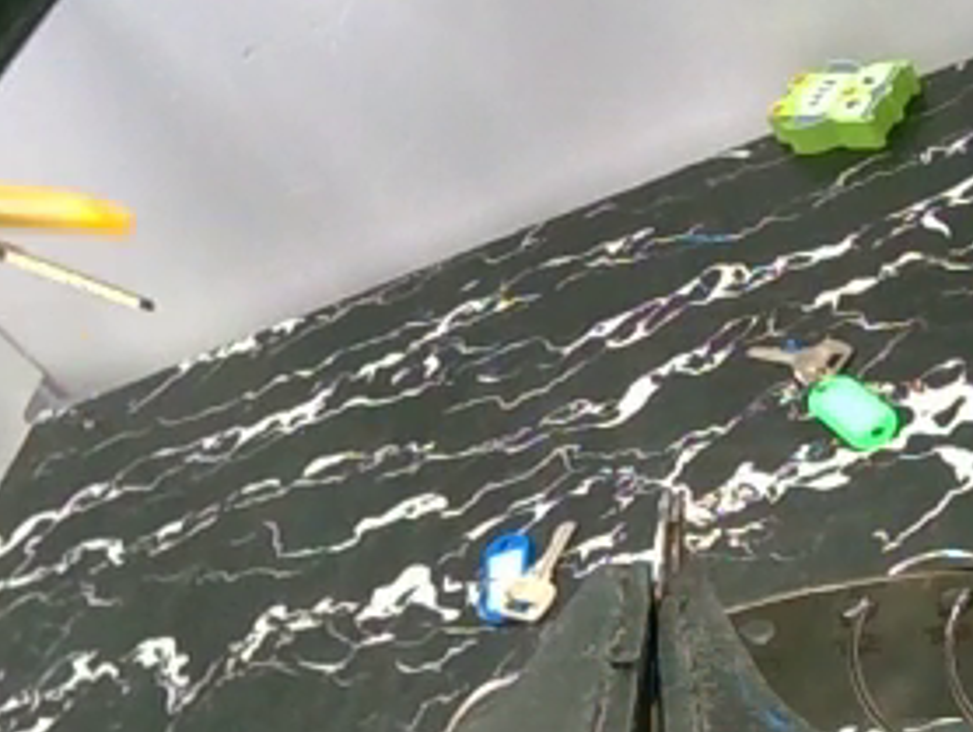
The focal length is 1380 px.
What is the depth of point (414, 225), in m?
0.838
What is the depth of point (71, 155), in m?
0.816
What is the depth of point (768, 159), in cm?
73.4
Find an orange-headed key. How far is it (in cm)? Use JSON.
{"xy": [15, 211], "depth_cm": 26.6}
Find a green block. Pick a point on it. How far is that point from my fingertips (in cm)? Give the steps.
Where the fingertips would meet: at (653, 602), depth ≈ 14.9 cm
Green block: at (845, 110), depth ≈ 69.8 cm
Forward = object depth − fingertip depth = 69.8 − 14.9 = 54.9 cm
Right of the fingertips ≈ 9.1 cm
Down from the fingertips ≈ -18.3 cm
Straight-line distance = √(forward² + right² + down²) = √(54.9² + 9.1² + (-18.3)²) = 58.6 cm
